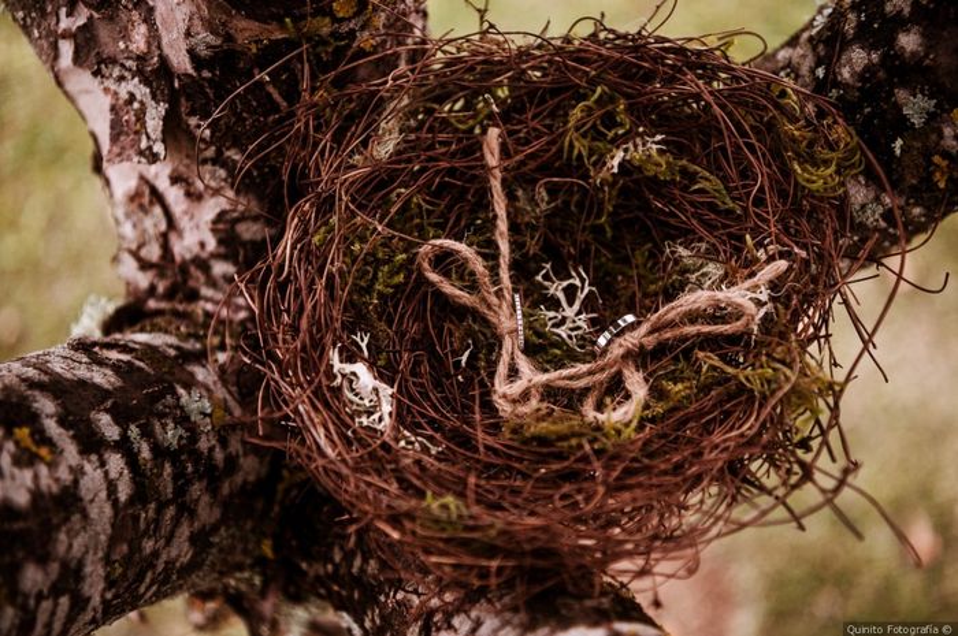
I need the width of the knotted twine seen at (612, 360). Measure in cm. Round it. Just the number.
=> 11
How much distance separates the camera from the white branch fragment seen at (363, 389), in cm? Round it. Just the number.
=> 34
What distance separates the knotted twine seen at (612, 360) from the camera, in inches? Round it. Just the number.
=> 14
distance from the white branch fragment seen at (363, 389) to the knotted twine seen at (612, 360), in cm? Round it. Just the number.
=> 8
